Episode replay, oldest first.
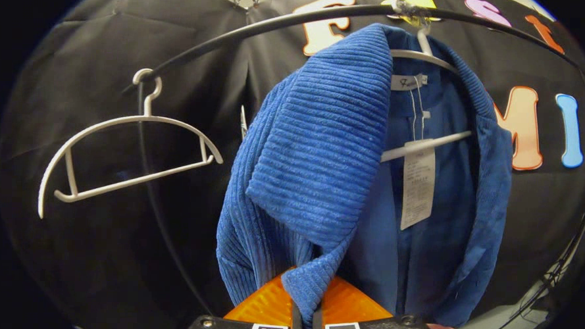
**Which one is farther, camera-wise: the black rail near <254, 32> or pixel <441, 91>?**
When the black rail near <254, 32> and pixel <441, 91> are compared by camera distance, the farther is the black rail near <254, 32>.

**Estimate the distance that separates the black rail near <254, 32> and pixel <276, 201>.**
The distance of the black rail near <254, 32> from pixel <276, 201> is about 21.5 cm.

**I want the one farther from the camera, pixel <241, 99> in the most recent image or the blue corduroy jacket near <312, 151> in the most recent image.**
Between the blue corduroy jacket near <312, 151> in the most recent image and pixel <241, 99> in the most recent image, the one that lies farther from the camera is pixel <241, 99> in the most recent image.

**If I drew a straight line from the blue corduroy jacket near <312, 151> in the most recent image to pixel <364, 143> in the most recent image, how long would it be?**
The real-world distance between the blue corduroy jacket near <312, 151> in the most recent image and pixel <364, 143> in the most recent image is approximately 2.3 cm.

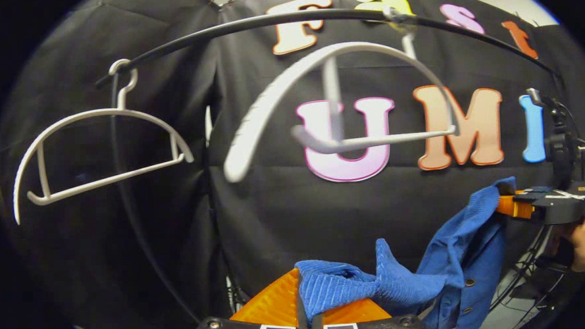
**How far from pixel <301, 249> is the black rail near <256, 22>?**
Pixel <301, 249> lies at a distance from the black rail near <256, 22> of about 73.6 cm.

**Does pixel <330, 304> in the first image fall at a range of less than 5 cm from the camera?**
No

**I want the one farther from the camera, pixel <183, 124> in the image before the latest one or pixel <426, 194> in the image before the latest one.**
Out of pixel <183, 124> in the image before the latest one and pixel <426, 194> in the image before the latest one, the one further from the camera is pixel <183, 124> in the image before the latest one.

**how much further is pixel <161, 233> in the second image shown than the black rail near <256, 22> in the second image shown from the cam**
Relative to the camera, pixel <161, 233> in the second image shown is deeper than the black rail near <256, 22> in the second image shown by 36.3 cm.

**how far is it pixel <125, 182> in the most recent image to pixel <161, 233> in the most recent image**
Pixel <125, 182> in the most recent image and pixel <161, 233> in the most recent image are 44.2 cm apart.

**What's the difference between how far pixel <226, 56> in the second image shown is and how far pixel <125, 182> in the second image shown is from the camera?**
Measured from the camera, pixel <226, 56> in the second image shown sits behind pixel <125, 182> in the second image shown by 51.4 cm.

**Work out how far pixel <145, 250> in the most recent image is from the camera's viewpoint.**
As far as I can tell, pixel <145, 250> in the most recent image is 22.1 cm from the camera.

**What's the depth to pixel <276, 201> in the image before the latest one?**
The distance from the camera to pixel <276, 201> in the image before the latest one is 9.1 cm.

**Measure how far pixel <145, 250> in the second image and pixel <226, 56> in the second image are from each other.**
Taking depth into account, pixel <145, 250> in the second image and pixel <226, 56> in the second image are 81.2 cm apart.

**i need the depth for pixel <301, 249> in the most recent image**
Pixel <301, 249> in the most recent image is at a depth of 69.6 cm.

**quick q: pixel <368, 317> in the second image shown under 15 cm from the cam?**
Yes

